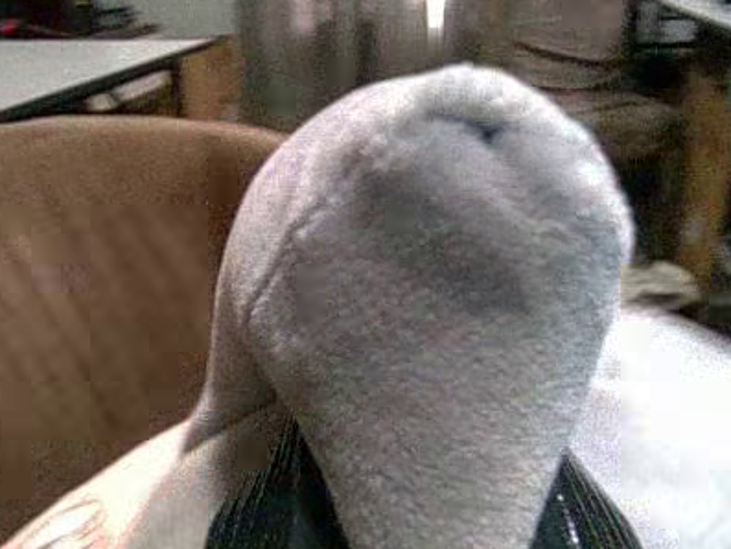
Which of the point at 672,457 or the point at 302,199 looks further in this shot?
the point at 672,457

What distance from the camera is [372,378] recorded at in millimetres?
61

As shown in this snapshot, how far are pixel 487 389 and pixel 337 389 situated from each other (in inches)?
0.48

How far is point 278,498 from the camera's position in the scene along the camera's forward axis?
0.215 feet

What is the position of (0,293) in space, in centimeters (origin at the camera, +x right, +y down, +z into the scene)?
(-35.6, 1.9, 71.9)

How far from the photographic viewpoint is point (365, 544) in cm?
6.1

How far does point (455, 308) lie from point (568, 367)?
0.011 metres

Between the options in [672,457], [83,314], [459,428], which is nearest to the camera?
[459,428]

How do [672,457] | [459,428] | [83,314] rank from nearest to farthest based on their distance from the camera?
[459,428] < [672,457] < [83,314]

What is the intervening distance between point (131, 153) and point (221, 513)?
841 millimetres

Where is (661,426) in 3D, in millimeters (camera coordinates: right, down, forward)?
(46, 24, 118)

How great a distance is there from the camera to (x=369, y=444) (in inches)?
2.41

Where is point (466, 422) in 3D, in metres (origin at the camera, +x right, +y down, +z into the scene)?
(0.008, 0.012, 0.060)

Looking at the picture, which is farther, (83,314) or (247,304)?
(83,314)

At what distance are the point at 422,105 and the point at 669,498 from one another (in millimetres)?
74

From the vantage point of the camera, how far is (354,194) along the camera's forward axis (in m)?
0.062

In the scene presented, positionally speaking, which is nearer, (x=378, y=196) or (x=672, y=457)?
(x=378, y=196)

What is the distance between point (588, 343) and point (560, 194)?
0.50 inches

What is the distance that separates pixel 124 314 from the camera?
807 mm

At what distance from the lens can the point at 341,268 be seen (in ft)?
0.205

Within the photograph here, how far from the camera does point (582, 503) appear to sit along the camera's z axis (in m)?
0.067

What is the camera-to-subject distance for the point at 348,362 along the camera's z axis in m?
0.062

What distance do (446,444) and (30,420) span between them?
74.4cm
